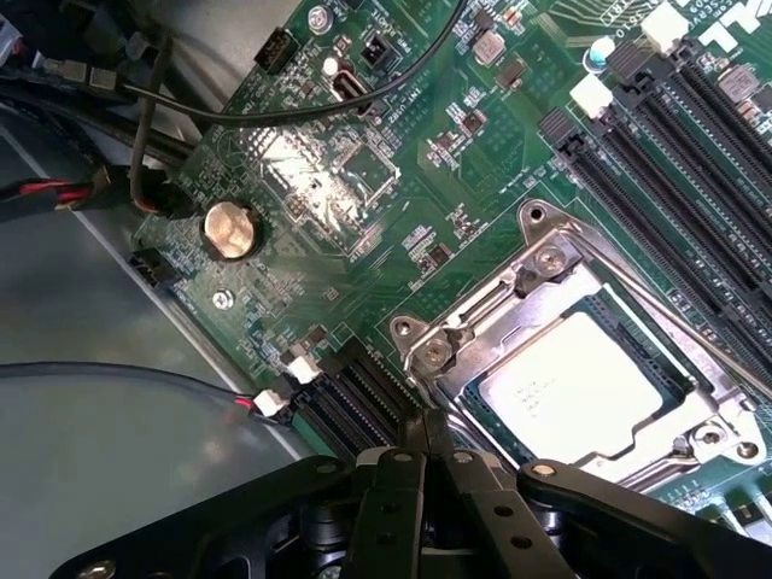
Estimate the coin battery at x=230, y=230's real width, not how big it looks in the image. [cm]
Just about 2.1 centimetres.
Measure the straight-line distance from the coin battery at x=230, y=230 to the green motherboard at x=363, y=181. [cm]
About 5.0 centimetres.
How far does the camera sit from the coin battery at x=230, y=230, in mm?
The depth is 166 millimetres.
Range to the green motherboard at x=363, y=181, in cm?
Roughly 15.4 centimetres from the viewpoint.
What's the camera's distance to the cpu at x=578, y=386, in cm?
The depth is 14.3 centimetres.
